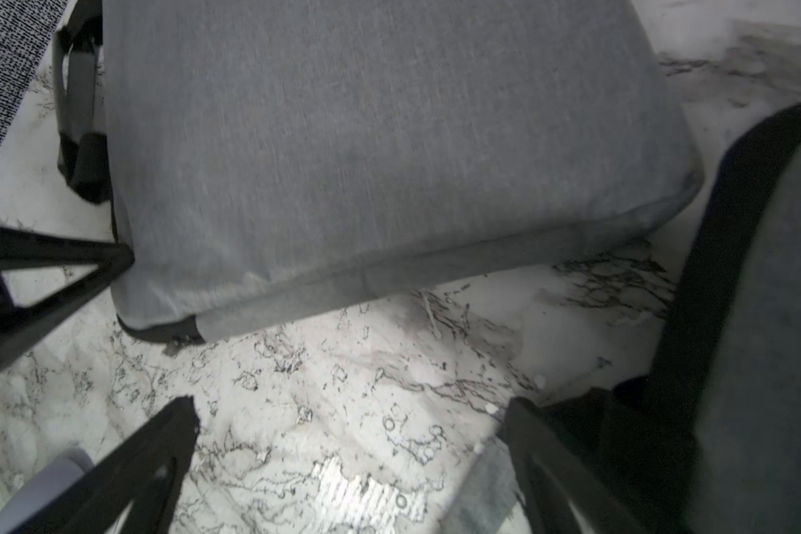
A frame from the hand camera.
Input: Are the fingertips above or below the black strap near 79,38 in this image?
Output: In the image, the fingertips are below the black strap near 79,38.
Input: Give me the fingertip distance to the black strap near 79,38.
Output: About 0.373 m straight-line.
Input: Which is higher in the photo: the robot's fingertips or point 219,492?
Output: In the photo, the robot's fingertips appear higher than point 219,492.
